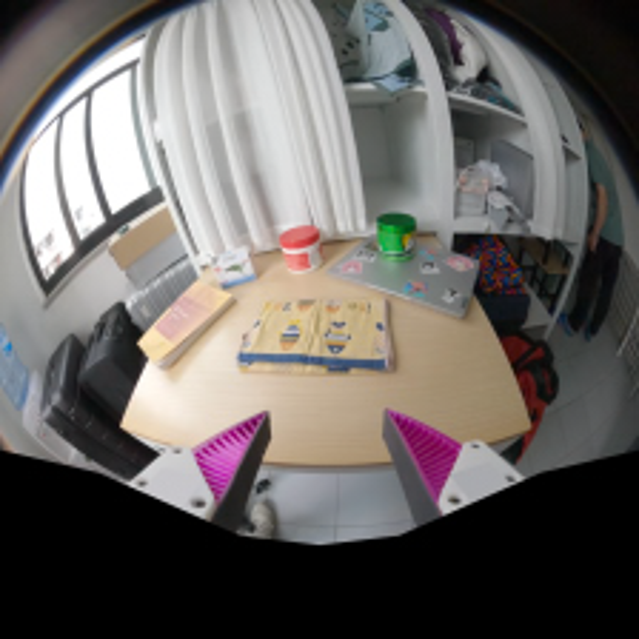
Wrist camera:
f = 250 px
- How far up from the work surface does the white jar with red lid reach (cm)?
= 8.8
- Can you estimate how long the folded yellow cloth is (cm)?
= 26.4
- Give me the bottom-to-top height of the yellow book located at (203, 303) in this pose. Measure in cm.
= 2.9
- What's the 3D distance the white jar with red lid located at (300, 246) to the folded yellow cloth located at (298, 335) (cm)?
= 22.1
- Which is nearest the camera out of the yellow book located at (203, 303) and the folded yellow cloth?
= folded yellow cloth
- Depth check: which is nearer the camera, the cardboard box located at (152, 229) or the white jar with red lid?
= white jar with red lid
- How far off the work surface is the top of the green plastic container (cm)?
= 10.2
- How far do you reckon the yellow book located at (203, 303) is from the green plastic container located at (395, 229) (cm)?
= 46.0
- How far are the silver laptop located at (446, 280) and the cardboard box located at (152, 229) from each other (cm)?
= 98.0
